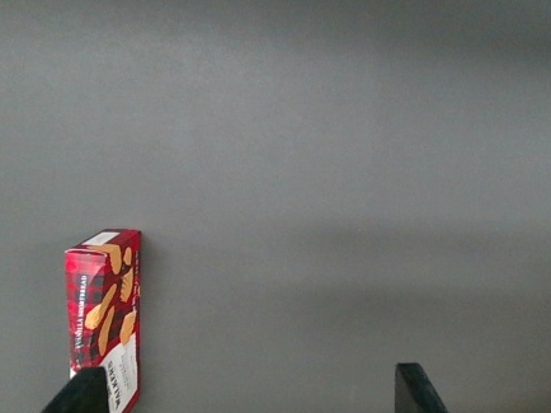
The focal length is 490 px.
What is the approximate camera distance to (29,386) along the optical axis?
562 mm

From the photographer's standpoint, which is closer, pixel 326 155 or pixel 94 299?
pixel 94 299

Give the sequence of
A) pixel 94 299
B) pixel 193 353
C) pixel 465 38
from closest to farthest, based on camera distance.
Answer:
1. pixel 94 299
2. pixel 465 38
3. pixel 193 353

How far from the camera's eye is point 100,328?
472mm

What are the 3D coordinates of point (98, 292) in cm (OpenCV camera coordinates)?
(-16.6, 8.1, 46.3)

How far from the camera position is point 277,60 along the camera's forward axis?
51.3 centimetres

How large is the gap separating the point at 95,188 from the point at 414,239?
350 millimetres

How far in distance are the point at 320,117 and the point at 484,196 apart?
0.198 meters

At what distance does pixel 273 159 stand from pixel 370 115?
11.2 cm

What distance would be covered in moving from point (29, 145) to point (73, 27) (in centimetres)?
13.2

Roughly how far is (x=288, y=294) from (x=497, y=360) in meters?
0.253

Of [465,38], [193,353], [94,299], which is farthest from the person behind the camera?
[193,353]

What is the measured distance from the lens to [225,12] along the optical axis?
50.6 centimetres

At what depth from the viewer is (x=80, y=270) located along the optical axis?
45.5cm

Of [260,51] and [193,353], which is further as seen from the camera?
[193,353]

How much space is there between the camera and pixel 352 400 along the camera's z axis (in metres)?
0.563

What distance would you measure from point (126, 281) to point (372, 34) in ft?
1.188

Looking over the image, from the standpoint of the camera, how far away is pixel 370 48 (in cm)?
51.1

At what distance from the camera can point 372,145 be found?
524 mm

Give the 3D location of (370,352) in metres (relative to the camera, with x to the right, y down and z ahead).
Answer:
(0.107, 0.166, 0.555)

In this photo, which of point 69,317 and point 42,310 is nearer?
point 69,317

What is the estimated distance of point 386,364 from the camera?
56.6cm

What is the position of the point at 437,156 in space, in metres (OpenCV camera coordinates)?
(0.174, -0.053, 0.526)
